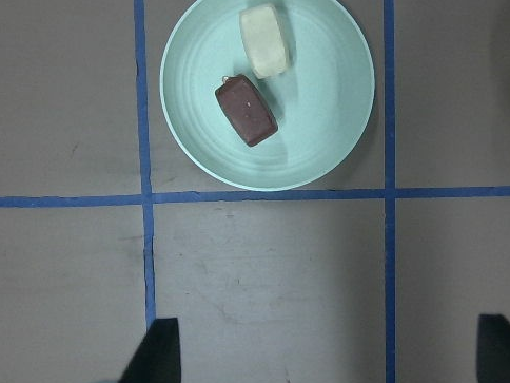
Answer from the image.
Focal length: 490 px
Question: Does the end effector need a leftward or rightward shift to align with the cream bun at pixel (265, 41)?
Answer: left

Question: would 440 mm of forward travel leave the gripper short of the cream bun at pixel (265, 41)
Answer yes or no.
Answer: no

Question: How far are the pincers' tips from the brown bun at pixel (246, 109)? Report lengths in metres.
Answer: ~0.293 m

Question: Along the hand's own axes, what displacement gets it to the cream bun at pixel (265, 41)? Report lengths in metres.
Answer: 0.032 m to the left; 0.126 m up; 0.282 m forward

